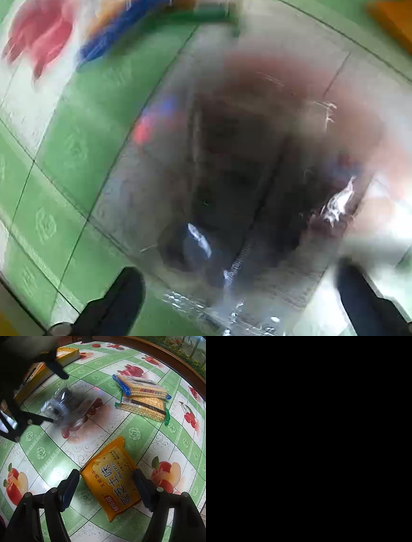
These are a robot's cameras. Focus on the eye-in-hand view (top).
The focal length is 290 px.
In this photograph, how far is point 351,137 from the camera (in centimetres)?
11.3

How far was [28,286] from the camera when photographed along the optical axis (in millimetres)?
176

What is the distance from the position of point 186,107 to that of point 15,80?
0.153 m

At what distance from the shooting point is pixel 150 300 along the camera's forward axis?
0.463 feet

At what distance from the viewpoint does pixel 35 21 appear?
180 millimetres

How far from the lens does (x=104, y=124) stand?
151 millimetres

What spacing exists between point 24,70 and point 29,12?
0.184 ft

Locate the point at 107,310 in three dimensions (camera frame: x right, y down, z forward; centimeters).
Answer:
(-3.3, 4.4, 8.2)

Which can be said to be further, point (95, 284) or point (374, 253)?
point (95, 284)

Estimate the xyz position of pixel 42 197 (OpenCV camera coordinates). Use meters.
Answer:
(-0.107, 0.017, 0.168)

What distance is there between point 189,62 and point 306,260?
0.351 ft

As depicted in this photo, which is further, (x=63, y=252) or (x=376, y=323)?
(x=63, y=252)

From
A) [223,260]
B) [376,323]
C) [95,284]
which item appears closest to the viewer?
[376,323]

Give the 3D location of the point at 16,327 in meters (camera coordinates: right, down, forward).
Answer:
(-0.154, 0.118, 0.167)

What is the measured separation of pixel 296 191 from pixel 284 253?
0.092ft

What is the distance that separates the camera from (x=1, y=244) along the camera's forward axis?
0.187 meters

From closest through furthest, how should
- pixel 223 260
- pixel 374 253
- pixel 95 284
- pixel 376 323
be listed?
pixel 376 323 < pixel 374 253 < pixel 223 260 < pixel 95 284

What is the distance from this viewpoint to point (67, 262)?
0.527 ft

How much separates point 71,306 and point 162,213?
0.098 m

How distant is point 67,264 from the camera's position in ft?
0.527

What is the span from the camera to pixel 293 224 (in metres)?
0.119

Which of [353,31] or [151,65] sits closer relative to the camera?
[353,31]

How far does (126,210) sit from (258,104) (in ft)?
0.273
